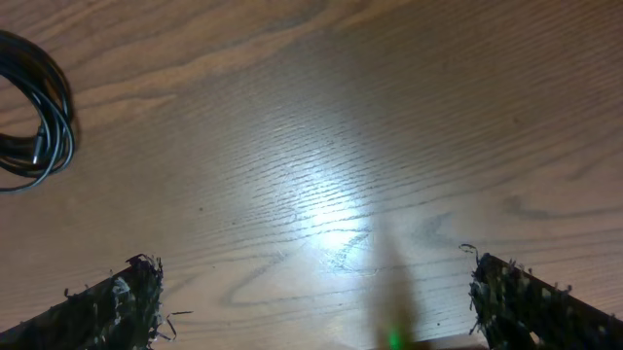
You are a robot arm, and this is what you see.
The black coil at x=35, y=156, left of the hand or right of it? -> Left, judging by the image.
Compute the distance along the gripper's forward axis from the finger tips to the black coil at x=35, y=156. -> 0.191 m from the fingertips.
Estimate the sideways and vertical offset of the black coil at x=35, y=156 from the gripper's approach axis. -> Move 0.249 m left and 0.032 m down.
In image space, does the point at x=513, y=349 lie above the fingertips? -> No.
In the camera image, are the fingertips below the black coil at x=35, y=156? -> Yes.
